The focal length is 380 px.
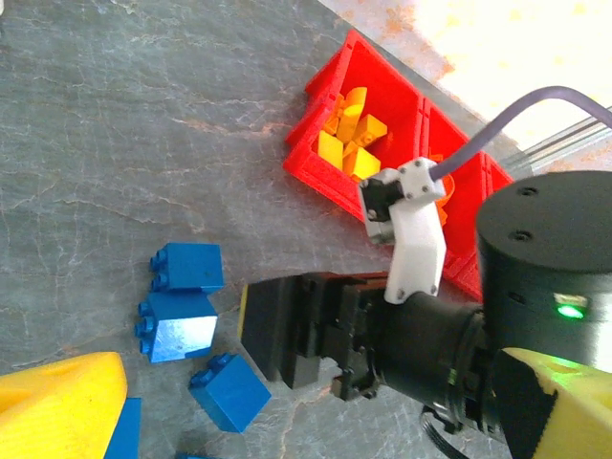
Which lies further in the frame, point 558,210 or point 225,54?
point 225,54

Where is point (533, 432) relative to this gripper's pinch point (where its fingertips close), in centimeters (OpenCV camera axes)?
(4.6, 0.6, -1.8)

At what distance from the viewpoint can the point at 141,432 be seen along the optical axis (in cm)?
23.2

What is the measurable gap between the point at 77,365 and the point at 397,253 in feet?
0.50

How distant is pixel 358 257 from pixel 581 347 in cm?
28.7

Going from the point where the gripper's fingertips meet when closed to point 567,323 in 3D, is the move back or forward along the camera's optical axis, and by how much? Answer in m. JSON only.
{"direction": "forward", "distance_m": 0.018}

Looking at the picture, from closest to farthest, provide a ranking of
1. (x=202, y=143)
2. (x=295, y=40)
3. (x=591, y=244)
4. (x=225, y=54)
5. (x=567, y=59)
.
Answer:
(x=591, y=244) → (x=202, y=143) → (x=225, y=54) → (x=295, y=40) → (x=567, y=59)

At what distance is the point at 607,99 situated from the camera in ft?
2.41

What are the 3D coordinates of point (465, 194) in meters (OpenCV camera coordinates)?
(0.208, -0.045, 0.475)

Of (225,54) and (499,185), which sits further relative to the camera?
(499,185)

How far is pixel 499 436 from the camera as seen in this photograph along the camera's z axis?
16.2cm

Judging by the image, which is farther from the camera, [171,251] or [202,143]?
[202,143]

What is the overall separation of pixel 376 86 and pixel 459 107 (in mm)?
350

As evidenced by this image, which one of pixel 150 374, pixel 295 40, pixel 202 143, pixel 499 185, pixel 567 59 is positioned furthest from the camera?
pixel 567 59

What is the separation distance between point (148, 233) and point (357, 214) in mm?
198

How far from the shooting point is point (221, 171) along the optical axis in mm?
337

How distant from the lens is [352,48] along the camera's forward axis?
15.34 inches

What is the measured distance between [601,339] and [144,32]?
392mm

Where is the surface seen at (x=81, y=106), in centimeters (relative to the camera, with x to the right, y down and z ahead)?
(-16.7, -9.4, 28.3)

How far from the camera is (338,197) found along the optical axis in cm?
36.8

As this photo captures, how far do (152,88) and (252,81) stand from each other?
115 mm

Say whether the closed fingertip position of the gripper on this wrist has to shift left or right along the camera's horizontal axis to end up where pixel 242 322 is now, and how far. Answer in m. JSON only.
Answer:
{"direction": "left", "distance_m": 0.037}

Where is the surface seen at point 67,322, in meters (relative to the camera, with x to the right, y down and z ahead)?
(-0.145, 0.057, 0.230)

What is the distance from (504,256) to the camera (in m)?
0.12

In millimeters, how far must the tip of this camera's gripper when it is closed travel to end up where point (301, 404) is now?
234

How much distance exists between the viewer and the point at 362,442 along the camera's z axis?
0.32 metres

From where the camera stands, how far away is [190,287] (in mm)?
251
